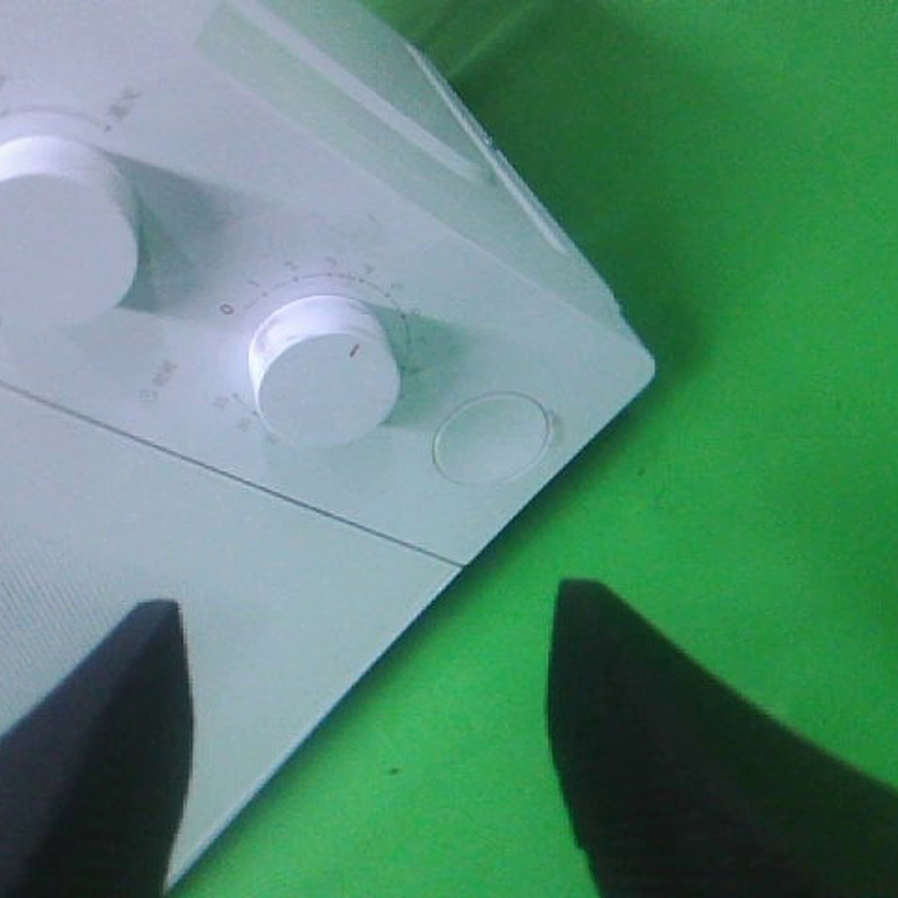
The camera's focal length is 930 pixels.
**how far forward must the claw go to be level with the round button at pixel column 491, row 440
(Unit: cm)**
~14.4 centimetres

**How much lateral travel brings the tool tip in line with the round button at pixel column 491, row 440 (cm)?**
4.4 centimetres to the right

